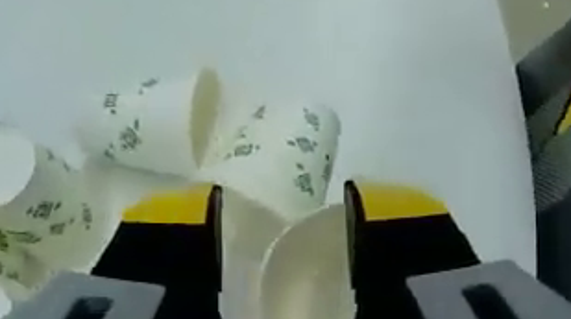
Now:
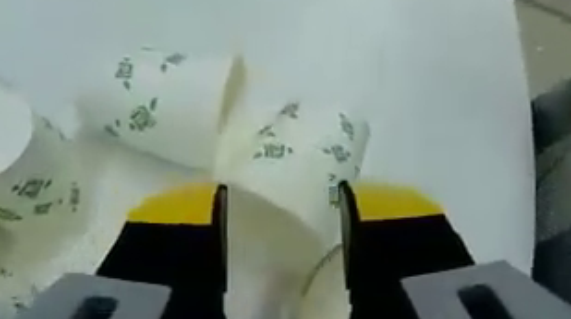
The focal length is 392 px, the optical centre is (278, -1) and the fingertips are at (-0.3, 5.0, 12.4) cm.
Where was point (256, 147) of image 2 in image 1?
[227, 150]
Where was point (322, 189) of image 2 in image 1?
[291, 178]
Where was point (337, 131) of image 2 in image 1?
[302, 124]
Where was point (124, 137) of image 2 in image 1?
[119, 157]
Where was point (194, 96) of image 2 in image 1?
[169, 112]
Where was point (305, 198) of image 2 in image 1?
[274, 187]
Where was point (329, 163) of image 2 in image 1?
[295, 153]
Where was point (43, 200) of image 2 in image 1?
[56, 220]
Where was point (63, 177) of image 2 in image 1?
[72, 199]
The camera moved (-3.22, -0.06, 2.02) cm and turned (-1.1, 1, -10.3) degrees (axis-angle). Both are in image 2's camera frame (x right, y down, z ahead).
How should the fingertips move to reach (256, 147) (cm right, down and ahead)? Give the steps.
Same point in image 1: (227, 150)
Lens distortion: small
With the camera's turn undone = (227, 150) rotated by (1.1, -1, 10.3) degrees = (195, 130)
Shift in x = 195 − 256 = -61 px
Pixels from centre = 195 − 278 = -83 px
Depth = (focal length × move right − pixels from centre × move ahead) / shift = (392 × (-3.22) − (-83) × 2.02) / (-61) = (-1262.24 − (-167.66)) / (-61) = -1094.58 / (-61) = 17.9 cm
Right of the camera ≈ -1.1 cm
Down from the camera ≈ 7.2 cm
From the fingertips = (right, down, depth) − fingertips = (-1.1, 7.2, 17.9) − (-0.3, 5.0, 12.4) = (-0.8, 2.2, 5.5) cm
Would closing now pinch that exact spot? no
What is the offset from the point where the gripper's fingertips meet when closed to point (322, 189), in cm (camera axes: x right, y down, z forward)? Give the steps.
Same point in image 1: (291, 178)
Lens distortion: too large to triangulate
Estimated depth ≈ 15.7 cm
Right of the camera ≈ 1.9 cm
Down from the camera ≈ 8.3 cm
From the fingertips = (right, down, depth) − fingertips = (1.9, 8.3, 15.7) − (-0.3, 5.0, 12.4) = (2.2, 3.3, 3.3) cm
Would closing now pinch that exact spot? no
